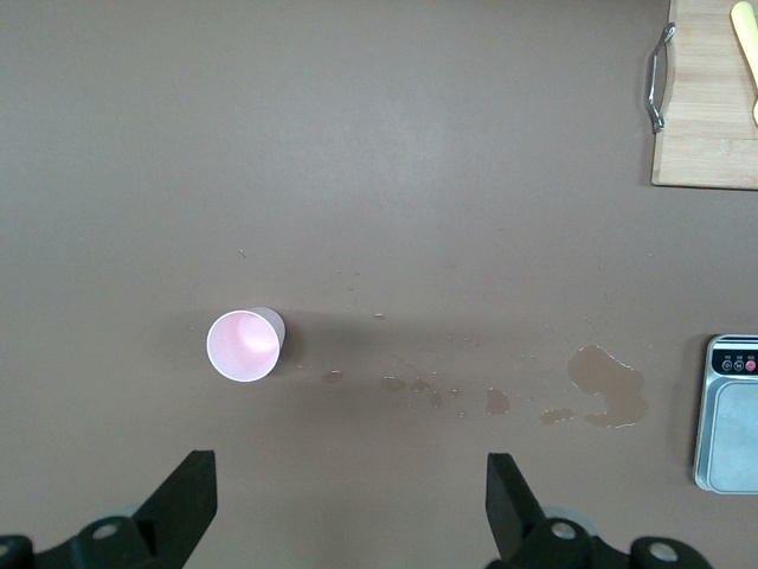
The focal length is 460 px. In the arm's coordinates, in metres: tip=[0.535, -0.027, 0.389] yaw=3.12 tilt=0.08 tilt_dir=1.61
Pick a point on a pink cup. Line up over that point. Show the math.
Pink cup: at (245, 338)
Going straight down, the gripper lands at: (372, 287)
Gap right in the image ≈ -0.155 m
Gap up in the image ≈ -0.056 m
Image right, in the arm's axes = (cos(yaw), sin(yaw)) = (cos(3.12), sin(3.12)) = (-1.000, 0.022)
Image up, in the arm's axes = (-sin(yaw), cos(yaw)) = (-0.022, -1.000)
Move = gap right * image right + gap up * image up = -0.155 * (-1.000, 0.022) + (-0.056) * (-0.022, -1.000) = (0.156, 0.053) m
Goal = tip + move = (0.535, -0.027) + (0.156, 0.053) = (0.691, 0.026) m
Length of the move = sqrt(0.156^2 + 0.053^2) = 0.165 m
Lined up before moving (within 0.02 m)? 0.165 >= 0.02, so no
